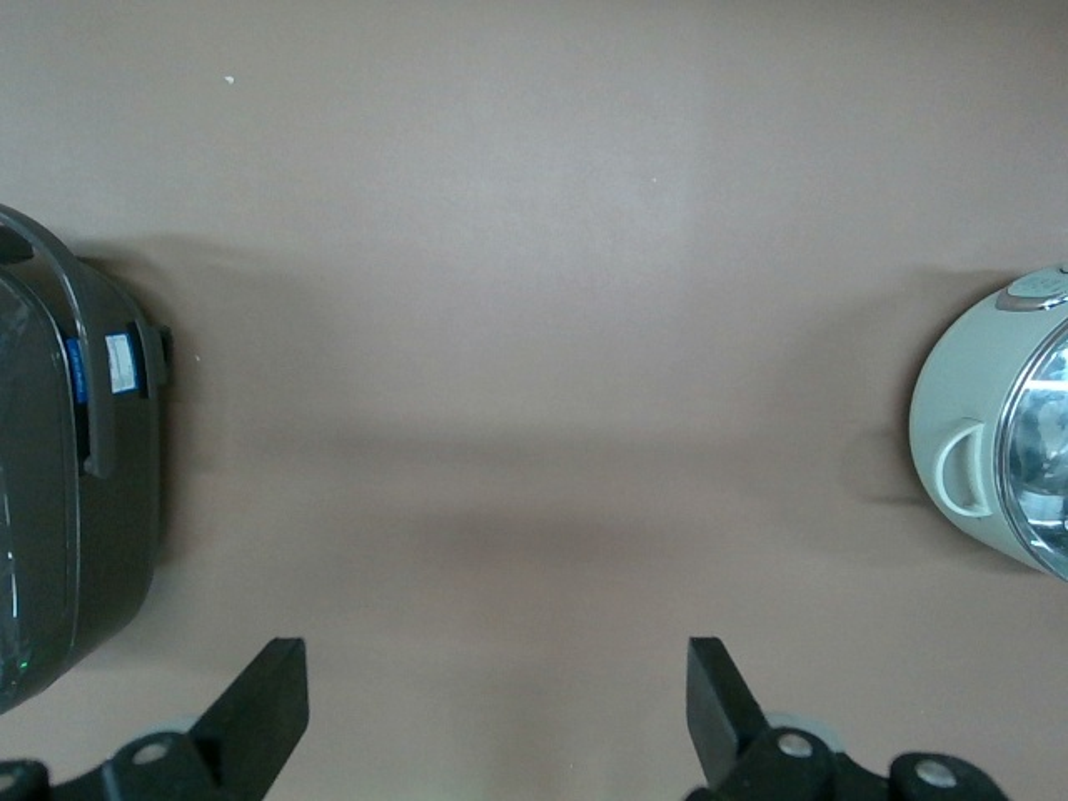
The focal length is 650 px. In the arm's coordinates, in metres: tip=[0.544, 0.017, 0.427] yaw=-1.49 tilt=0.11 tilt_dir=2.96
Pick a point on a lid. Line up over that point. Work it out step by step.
Lid: pixel (39, 501)
Spot straight below the gripper: (541, 385)
Offset right in the image ≈ -0.332 m
Offset up in the image ≈ -0.045 m
Image right, in the arm's axes = (cos(yaw), sin(yaw)) = (cos(-1.49), sin(-1.49)) = (0.081, -0.997)
Image up, in the arm's axes = (-sin(yaw), cos(yaw)) = (0.997, 0.081)
Move = offset right · image right + offset up · image up = -0.332 · (0.081, -0.997) + (-0.045) · (0.997, 0.081) = (-0.072, 0.327) m
New position = tip + move = (0.544, 0.017) + (-0.072, 0.327) = (0.472, 0.344) m
Length of the move = √((-0.072)² + 0.327²) = 0.335 m
Lined up before the move (within 0.02 m)? 0.335 ≥ 0.02, so no
